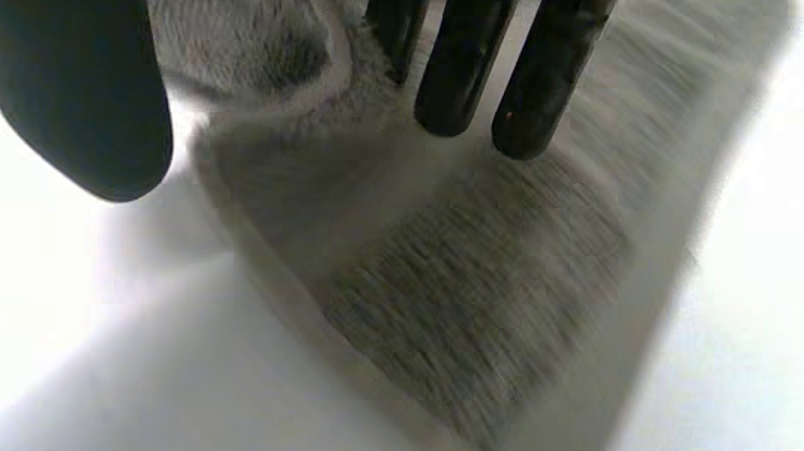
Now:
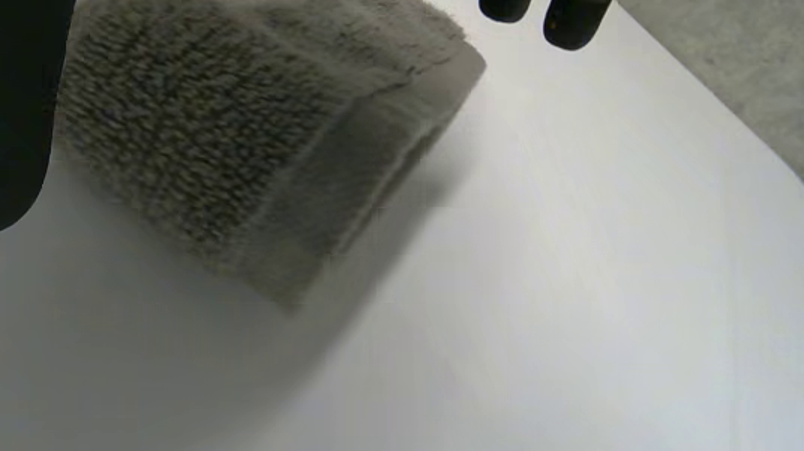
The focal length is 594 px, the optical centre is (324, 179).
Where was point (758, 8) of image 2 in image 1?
out of view
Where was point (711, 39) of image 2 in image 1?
out of view
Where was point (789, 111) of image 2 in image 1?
out of view
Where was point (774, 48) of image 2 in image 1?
out of view
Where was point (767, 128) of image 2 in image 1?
out of view
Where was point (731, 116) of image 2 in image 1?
out of view
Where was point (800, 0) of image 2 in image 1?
out of view
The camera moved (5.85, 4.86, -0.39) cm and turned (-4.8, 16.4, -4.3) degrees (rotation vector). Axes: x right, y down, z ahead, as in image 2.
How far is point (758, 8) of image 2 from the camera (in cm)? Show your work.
In image 1: out of view, so can't triangulate
Estimated depth ≈ 53.7 cm
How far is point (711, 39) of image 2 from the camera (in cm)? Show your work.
In image 1: out of view, so can't triangulate
Estimated depth ≈ 56.6 cm
